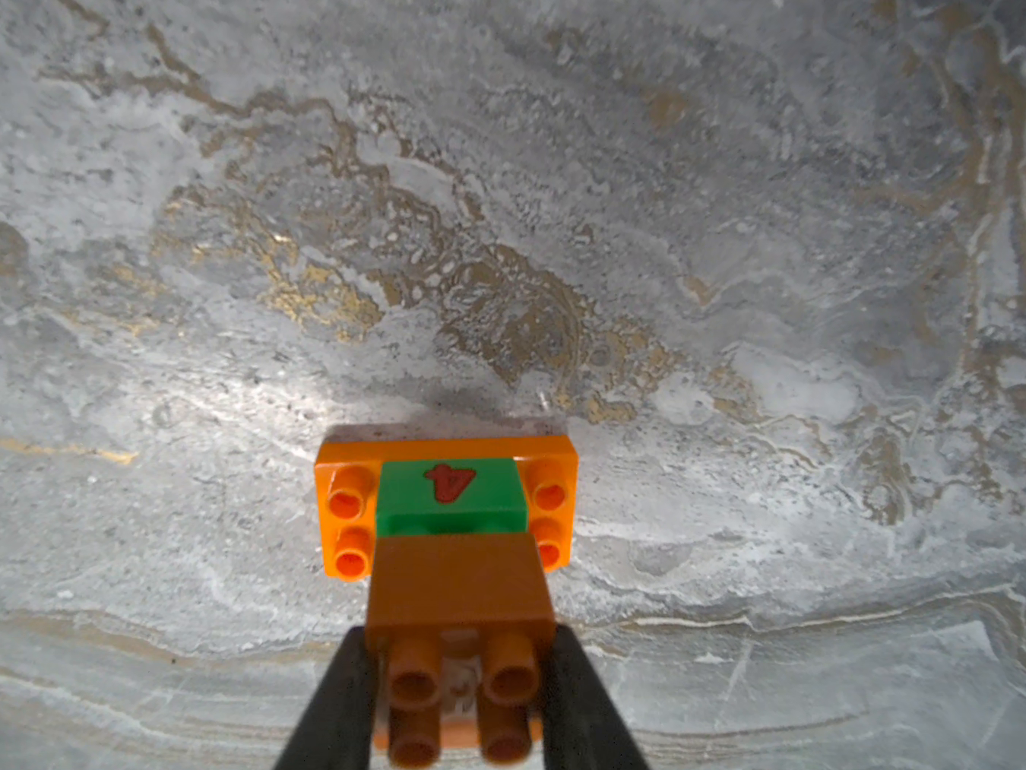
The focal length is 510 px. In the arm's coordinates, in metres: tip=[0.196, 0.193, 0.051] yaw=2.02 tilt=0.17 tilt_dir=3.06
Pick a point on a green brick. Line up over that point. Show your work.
Green brick: at (452, 499)
Where the gripper would land: (467, 657)
Gap right in the image ≈ -0.002 m
Gap up in the image ≈ 0.019 m
Image right, in the arm's axes = (cos(yaw), sin(yaw)) = (cos(2.02), sin(2.02)) = (-0.434, 0.901)
Image up, in the arm's axes = (-sin(yaw), cos(yaw)) = (-0.901, -0.434)
Move = gap right × image right + gap up × image up = -0.002 × (-0.434, 0.901) + 0.019 × (-0.901, -0.434) = (-0.016, -0.010) m
New position = tip + move = (0.196, 0.193) + (-0.016, -0.010) = (0.180, 0.183) m
Distance to move = √((-0.016)² + (-0.010)²) = 0.019 m
Lined up already (within 0.02 m)? 0.019 < 0.02, so yes
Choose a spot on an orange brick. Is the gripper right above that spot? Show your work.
Orange brick: at (459, 582)
Where the gripper would land: (467, 657)
Gap right in the image ≈ -0.002 m
Gap up in the image ≈ 0.017 m
Image right, in the arm's axes = (cos(yaw), sin(yaw)) = (cos(2.02), sin(2.02)) = (-0.434, 0.901)
Image up, in the arm's axes = (-sin(yaw), cos(yaw)) = (-0.901, -0.434)
Move = gap right × image right + gap up × image up = -0.002 × (-0.434, 0.901) + 0.017 × (-0.901, -0.434) = (-0.014, -0.009) m
New position = tip + move = (0.196, 0.193) + (-0.014, -0.009) = (0.182, 0.184) m
Distance to move = √((-0.014)² + (-0.009)²) = 0.017 m
Lined up (within 0.02 m)? 0.017 < 0.02, so yes
